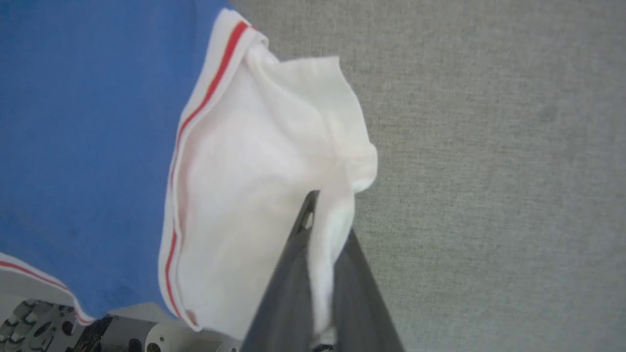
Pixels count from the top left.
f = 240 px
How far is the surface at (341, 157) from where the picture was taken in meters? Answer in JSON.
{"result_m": 0.109}
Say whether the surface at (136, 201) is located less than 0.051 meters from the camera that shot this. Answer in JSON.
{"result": false}
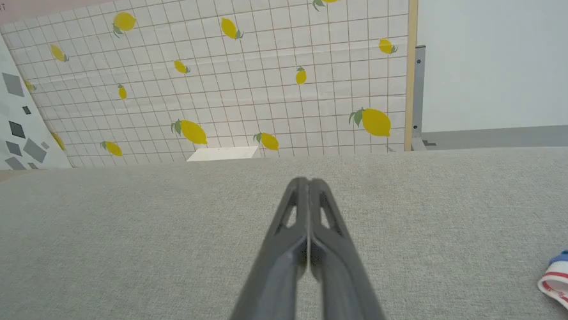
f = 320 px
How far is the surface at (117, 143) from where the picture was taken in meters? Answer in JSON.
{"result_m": 1.156}
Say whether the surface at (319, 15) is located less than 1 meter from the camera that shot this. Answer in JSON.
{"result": true}
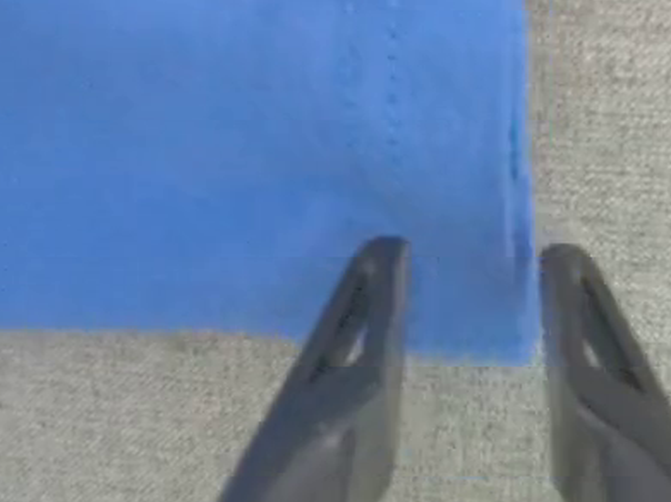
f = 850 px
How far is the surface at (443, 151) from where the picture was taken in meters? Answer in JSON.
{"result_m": 0.106}
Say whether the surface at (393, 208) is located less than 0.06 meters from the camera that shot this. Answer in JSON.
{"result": false}
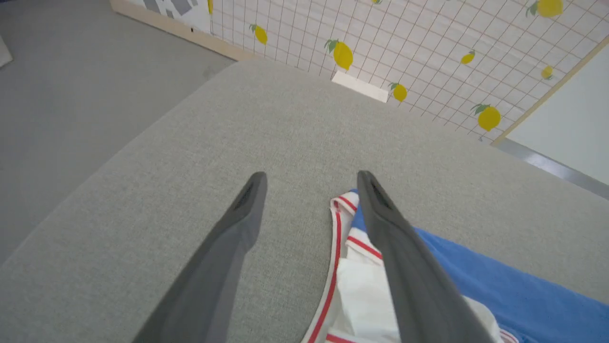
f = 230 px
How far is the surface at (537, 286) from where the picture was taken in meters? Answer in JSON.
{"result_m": 0.240}
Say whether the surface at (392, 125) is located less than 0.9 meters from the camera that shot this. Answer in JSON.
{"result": true}
